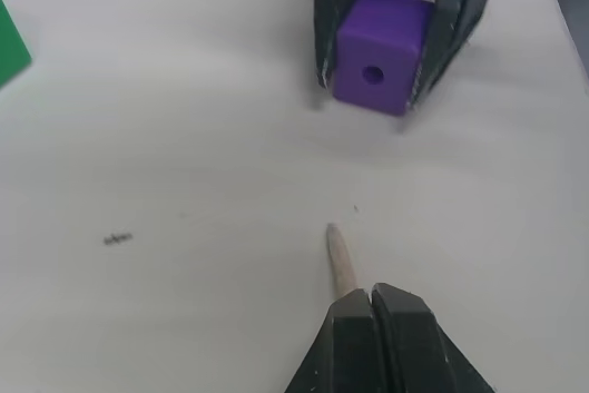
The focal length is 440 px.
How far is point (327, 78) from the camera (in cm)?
15.9
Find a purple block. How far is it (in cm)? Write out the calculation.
Pixel: (382, 33)
Opposite edges: (336, 39), (418, 60)
Size in pixels = √((418 - 336)² + (60 - 39)²) = 85 px
Real size ≈ 2.9 cm
Depth = focal length · real size / size in pixels = 440 · 2.9 / 85 = 15.0 cm
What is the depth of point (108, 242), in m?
0.124
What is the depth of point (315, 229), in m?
0.131
